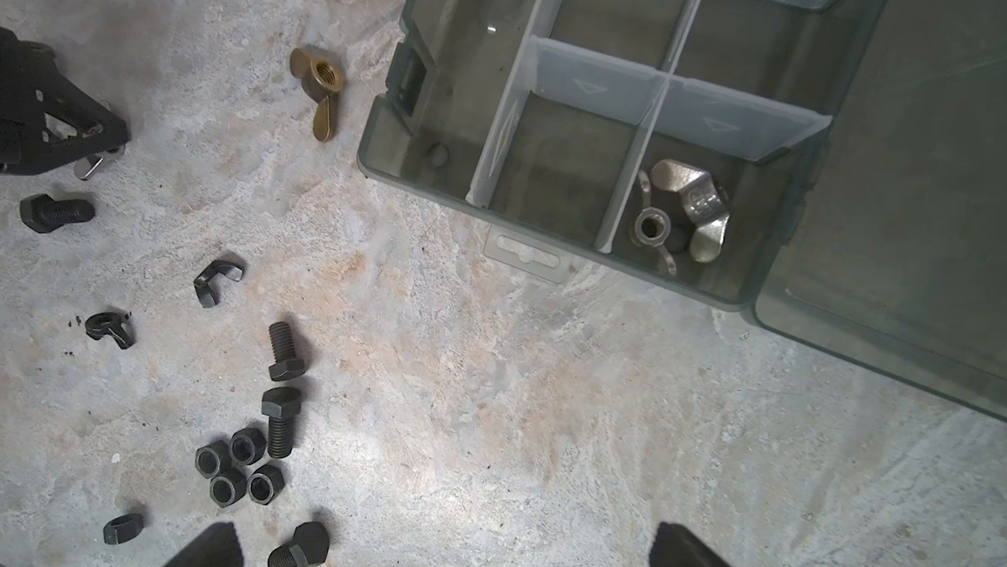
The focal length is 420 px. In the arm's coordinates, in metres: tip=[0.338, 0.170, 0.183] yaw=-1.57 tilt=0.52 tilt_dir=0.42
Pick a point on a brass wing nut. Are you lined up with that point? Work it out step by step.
Brass wing nut: at (323, 80)
Going straight down, the gripper lands at: (502, 394)
Offset right in the image ≈ -0.107 m
Offset up in the image ≈ 0.181 m
Image right, in the arm's axes = (cos(yaw), sin(yaw)) = (cos(-1.57), sin(-1.57)) = (0.001, -1.000)
Image up, in the arm's axes = (-sin(yaw), cos(yaw)) = (1.000, 0.001)
Move = offset right * image right + offset up * image up = -0.107 * (0.001, -1.000) + 0.181 * (1.000, 0.001) = (0.181, 0.107) m
Target = tip + move = (0.338, 0.170) + (0.181, 0.107) = (0.519, 0.277) m
Distance to move = sqrt(0.181^2 + 0.107^2) = 0.210 m
Lined up (within 0.02 m)? 0.210 >= 0.02, so no
